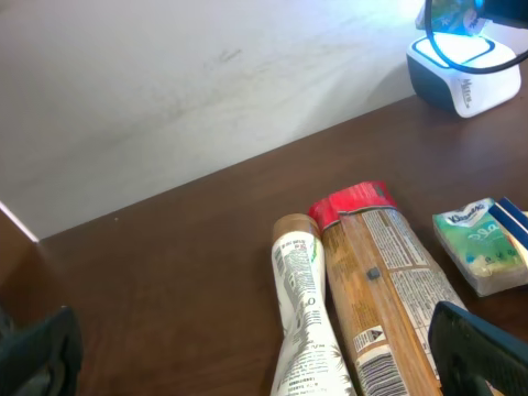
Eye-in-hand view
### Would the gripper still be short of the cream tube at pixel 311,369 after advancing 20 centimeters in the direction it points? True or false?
false

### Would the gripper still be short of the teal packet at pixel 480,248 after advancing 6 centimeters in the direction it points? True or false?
true

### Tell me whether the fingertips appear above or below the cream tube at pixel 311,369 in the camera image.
above

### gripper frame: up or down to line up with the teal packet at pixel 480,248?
down

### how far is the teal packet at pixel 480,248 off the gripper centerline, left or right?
6.4 inches right

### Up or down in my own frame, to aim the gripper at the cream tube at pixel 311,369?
down

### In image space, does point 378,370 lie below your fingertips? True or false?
true

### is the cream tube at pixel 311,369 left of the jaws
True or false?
false

